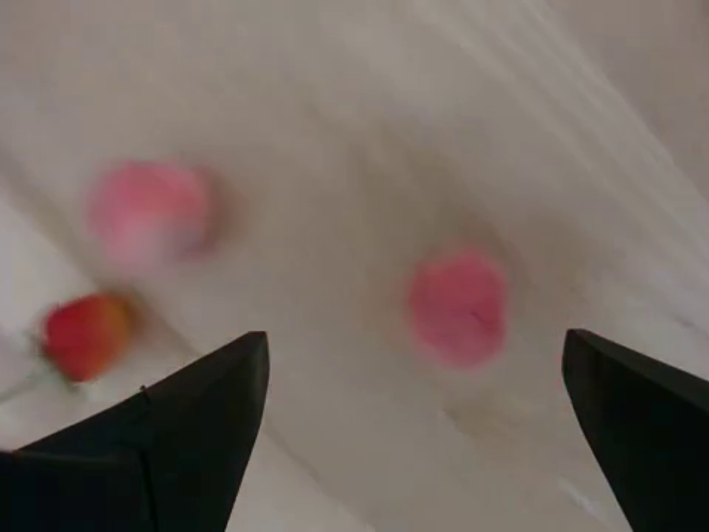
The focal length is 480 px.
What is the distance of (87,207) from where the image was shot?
0.15 meters

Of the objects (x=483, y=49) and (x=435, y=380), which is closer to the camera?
(x=483, y=49)

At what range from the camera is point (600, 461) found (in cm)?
9.0

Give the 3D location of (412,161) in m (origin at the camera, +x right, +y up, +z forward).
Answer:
(0.016, 0.028, 0.131)

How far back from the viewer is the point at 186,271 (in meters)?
0.15

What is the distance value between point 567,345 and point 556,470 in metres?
0.07

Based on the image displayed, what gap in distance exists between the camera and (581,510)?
14.8 cm

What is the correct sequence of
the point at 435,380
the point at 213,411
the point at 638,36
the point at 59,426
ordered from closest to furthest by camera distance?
the point at 213,411, the point at 638,36, the point at 435,380, the point at 59,426

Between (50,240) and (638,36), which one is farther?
(50,240)

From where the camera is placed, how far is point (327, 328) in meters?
0.14

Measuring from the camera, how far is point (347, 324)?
144 mm

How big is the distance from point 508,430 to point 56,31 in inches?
6.91

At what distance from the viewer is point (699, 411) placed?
0.214ft

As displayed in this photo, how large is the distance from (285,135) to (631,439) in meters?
0.11

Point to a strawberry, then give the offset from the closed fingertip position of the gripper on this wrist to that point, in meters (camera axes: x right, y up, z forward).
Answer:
(87, 333), offset (-0.092, 0.000, 0.032)

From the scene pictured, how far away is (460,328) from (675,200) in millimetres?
68

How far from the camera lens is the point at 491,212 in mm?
131

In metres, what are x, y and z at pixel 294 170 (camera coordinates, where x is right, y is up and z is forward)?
(-0.017, 0.027, 0.136)
